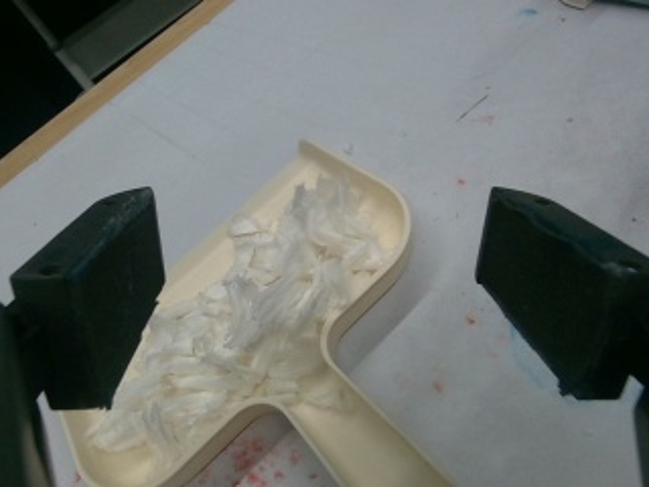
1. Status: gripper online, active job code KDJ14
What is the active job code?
The active job code is KDJ14.
2. Is the point at (412, 149) set back farther from the camera than the point at (625, 459)?
yes
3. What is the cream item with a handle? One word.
Dustpan
4. How far would I have to move to get from the point at (67, 435) to the shreds at pixel (274, 295) in a straight line? Reply in plain English.
roughly 109 millimeters
5. camera to the shreds at pixel (274, 295) distance pls
Reply in plain English.
I'd estimate 174 millimeters.
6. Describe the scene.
A cream-coloured dustpan filled with white shredded material lies on a white surface marked with reddish spots. Two dark gripper fingers frame it from the left and right. A light wooden edge shows at the upper left.
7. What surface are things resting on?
A white, stained tabletop covering
8. i need the depth for the dustpan at pixel (376, 203)
Reply in plain English.
The camera is 209 millimeters from the dustpan at pixel (376, 203).
